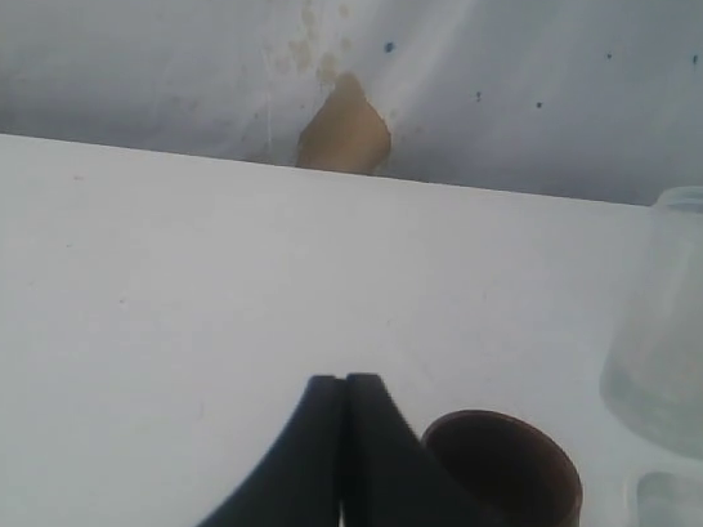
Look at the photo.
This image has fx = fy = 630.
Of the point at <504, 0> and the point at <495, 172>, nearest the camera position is the point at <504, 0>.
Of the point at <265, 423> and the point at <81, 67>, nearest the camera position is the point at <265, 423>.
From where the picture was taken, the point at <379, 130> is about 75cm away.
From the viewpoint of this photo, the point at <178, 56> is 71cm away.
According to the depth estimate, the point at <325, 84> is 72cm from the camera.
